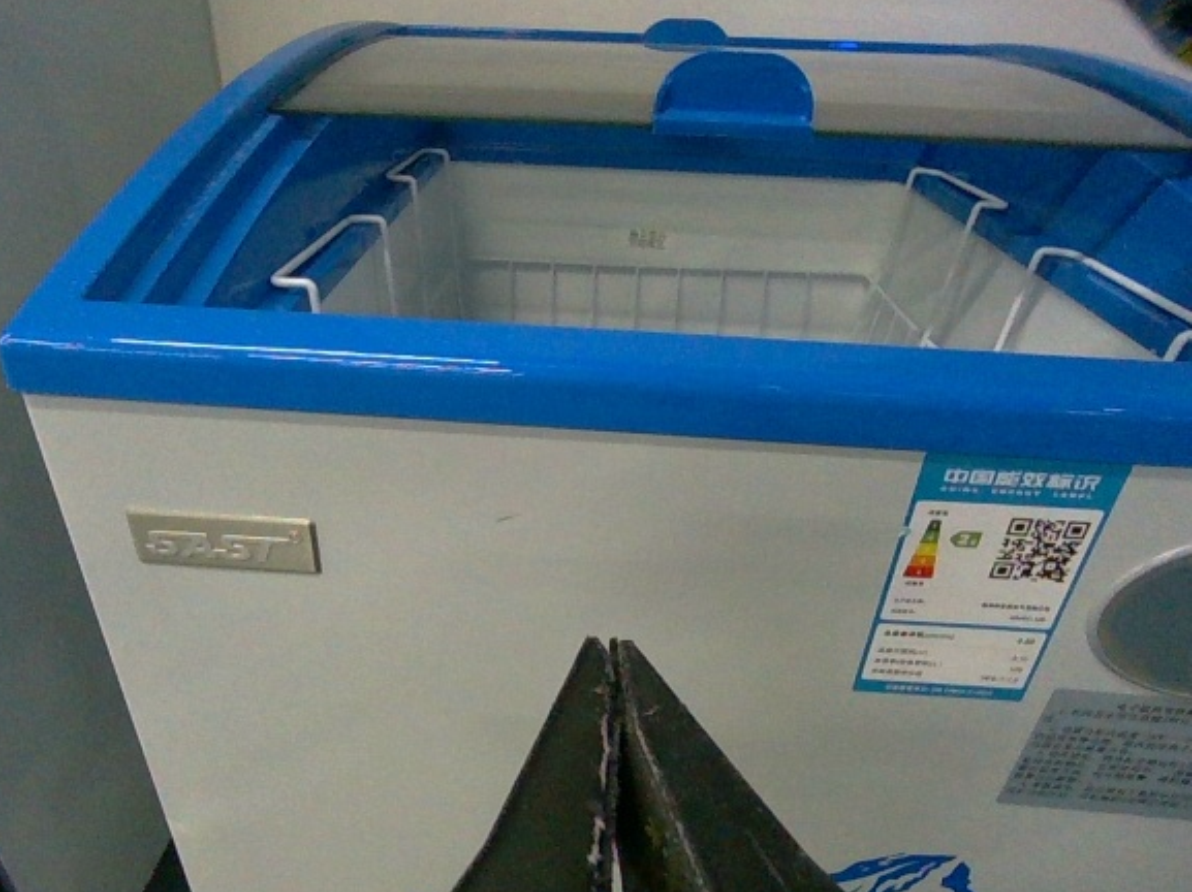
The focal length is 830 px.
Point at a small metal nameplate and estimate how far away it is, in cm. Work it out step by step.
Pixel: (224, 542)
Edges: (134, 538), (317, 547)
Size in the image = sqrt((317 - 134)^2 + (547 - 538)^2) = 183 px
Physical size: about 6.8 cm
Distance from the camera = focal length * physical size / size in the image = 830 * 6.8 / 183 = 30.8 cm
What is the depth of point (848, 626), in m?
0.292
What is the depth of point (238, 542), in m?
0.293
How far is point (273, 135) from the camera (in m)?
0.403
